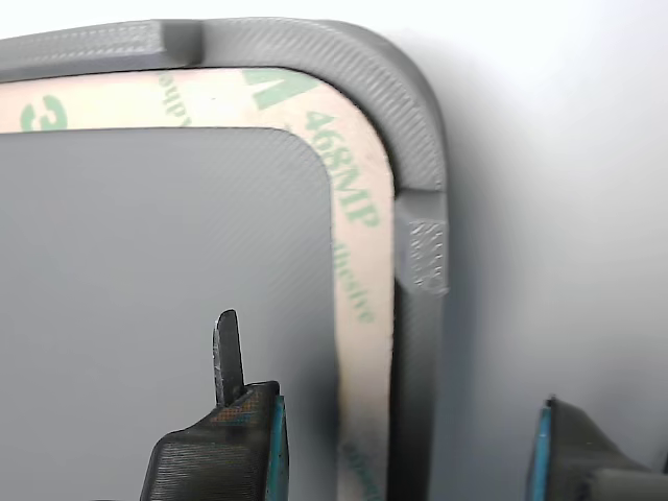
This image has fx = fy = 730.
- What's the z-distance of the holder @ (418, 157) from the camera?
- Its depth is about 0.125 meters.
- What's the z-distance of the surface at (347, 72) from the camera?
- Its depth is about 0.120 meters.
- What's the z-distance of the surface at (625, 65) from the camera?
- Its depth is about 0.163 meters.
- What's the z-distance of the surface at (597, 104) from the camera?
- Its depth is about 0.168 meters.
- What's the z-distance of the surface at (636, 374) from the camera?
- Its depth is about 0.192 meters.
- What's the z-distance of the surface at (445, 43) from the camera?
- Its depth is about 0.168 meters.
